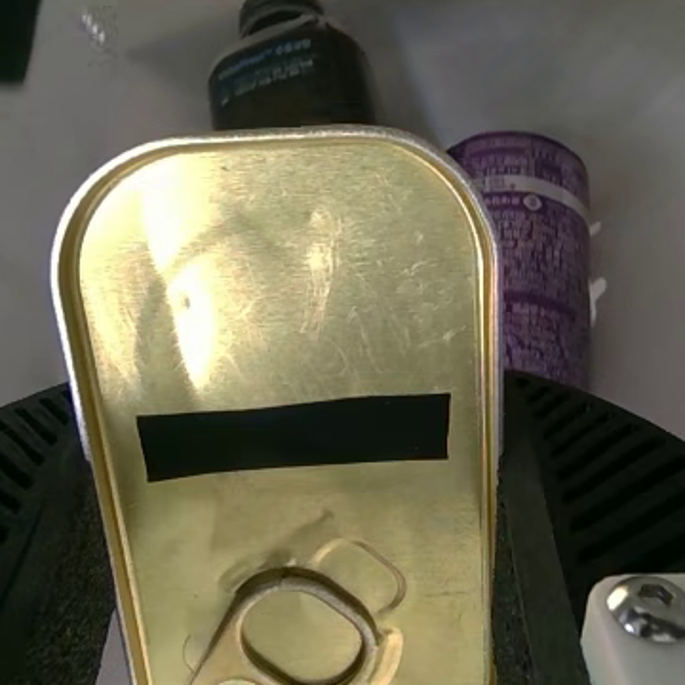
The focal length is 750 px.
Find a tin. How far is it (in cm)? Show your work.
Location: (284, 301)
Edges: (95, 473), (499, 446)
Size in pixels = √((499 - 95)² + (473 - 446)²) = 405 px
Real size ≈ 5.4 cm
Depth = focal length · real size / size in pixels = 750 · 5.4 / 405 = 10.0 cm
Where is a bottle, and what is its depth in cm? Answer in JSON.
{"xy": [288, 80], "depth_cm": 28.0}
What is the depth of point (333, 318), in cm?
9.6
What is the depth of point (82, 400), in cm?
9.6
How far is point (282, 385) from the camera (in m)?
0.10
